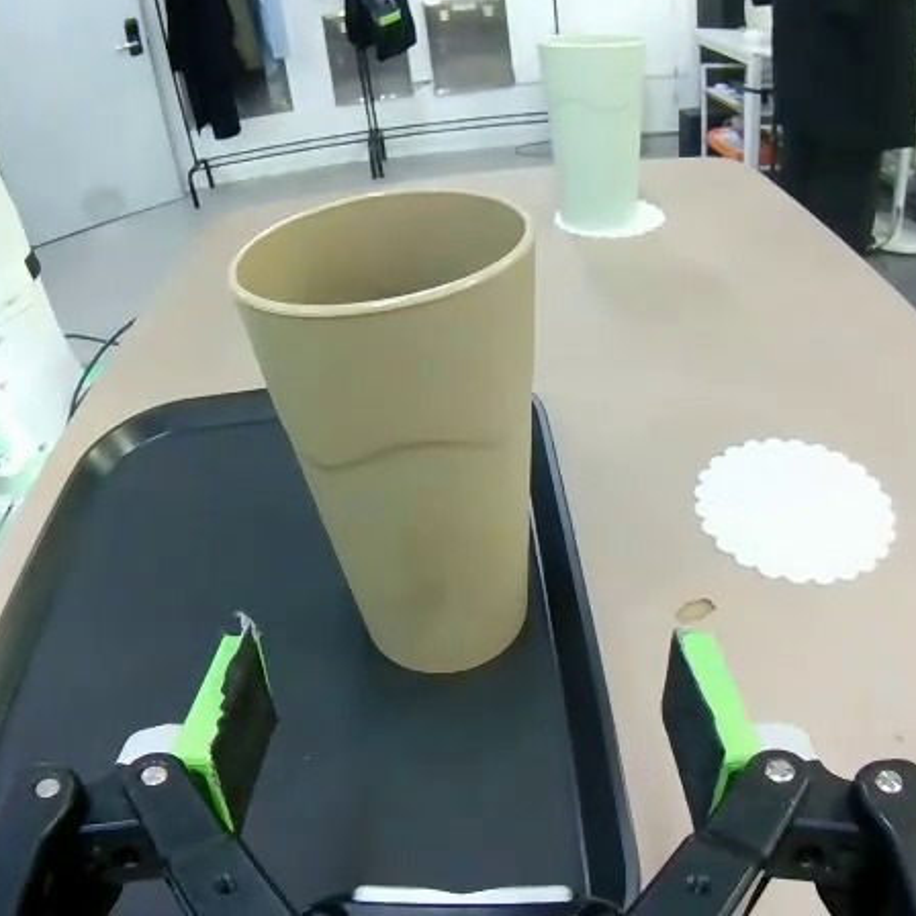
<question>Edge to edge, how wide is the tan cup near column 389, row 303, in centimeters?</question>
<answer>About 6.9 cm.</answer>
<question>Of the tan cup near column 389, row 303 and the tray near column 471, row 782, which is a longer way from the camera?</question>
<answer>The more distant is the tray.</answer>
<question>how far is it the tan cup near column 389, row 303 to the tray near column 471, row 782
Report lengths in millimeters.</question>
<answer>Best guess: 159 mm.</answer>
